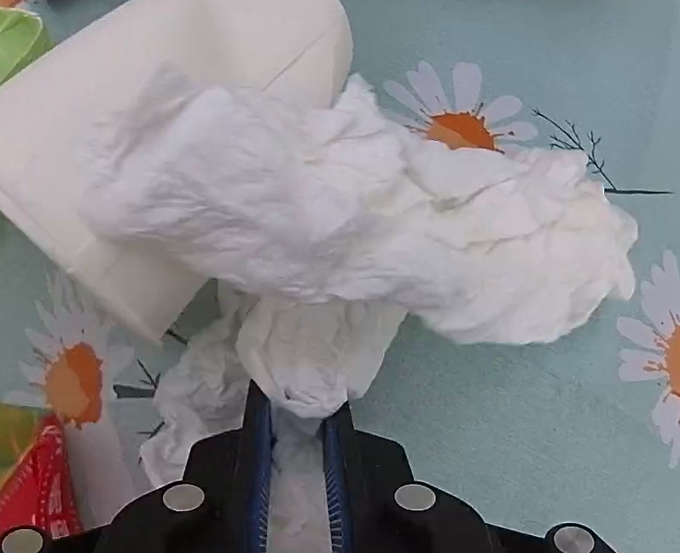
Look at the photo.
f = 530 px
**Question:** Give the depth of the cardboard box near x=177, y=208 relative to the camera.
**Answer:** I don't see the cardboard box anywhere in the frame.

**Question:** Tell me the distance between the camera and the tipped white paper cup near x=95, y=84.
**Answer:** Looks like 0.088 m.

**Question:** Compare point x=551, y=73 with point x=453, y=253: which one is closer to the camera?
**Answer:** Point x=453, y=253 sits closer.

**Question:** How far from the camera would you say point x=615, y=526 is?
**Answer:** Its depth is about 0.123 m.

